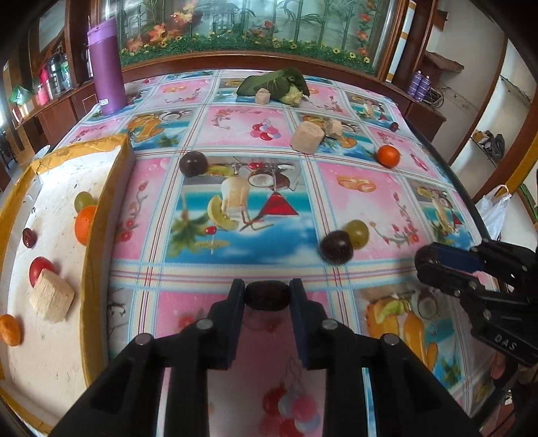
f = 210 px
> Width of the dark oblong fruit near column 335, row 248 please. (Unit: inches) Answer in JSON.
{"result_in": 1.0}
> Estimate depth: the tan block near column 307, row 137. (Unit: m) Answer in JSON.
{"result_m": 0.210}
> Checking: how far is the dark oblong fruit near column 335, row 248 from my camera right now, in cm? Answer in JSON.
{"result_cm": 14.1}
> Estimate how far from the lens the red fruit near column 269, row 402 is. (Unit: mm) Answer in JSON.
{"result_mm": 96}
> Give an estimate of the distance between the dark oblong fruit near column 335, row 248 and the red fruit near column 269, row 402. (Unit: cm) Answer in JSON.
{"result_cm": 11.5}
